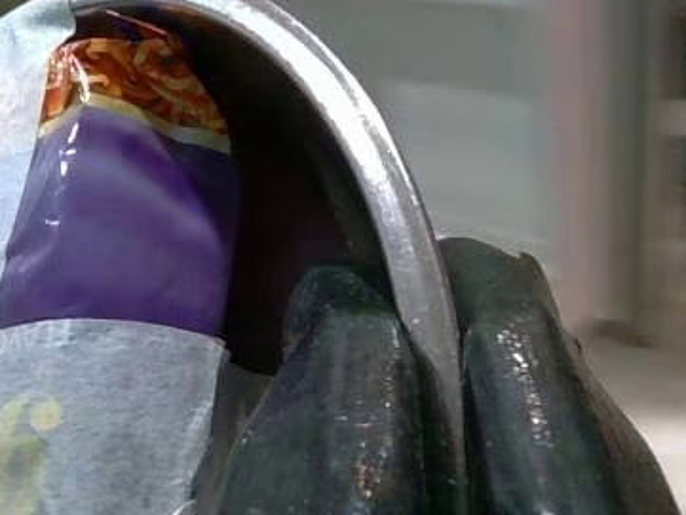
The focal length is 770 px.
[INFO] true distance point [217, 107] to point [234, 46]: 0.4 inches
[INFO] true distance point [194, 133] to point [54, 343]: 1.5 inches
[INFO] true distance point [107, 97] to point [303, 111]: 1.2 inches
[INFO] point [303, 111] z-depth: 4.3 inches
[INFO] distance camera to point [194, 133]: 4.6 inches
